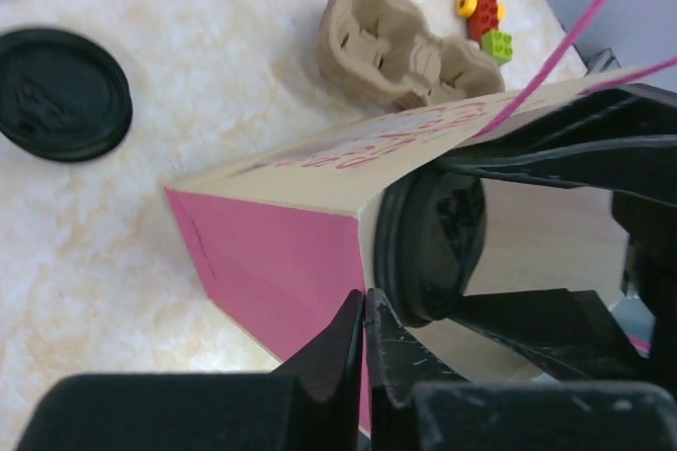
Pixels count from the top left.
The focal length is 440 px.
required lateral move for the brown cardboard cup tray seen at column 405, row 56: right
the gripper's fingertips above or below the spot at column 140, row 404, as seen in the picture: above
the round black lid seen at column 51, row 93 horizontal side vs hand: left
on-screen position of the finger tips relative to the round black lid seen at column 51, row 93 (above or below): below
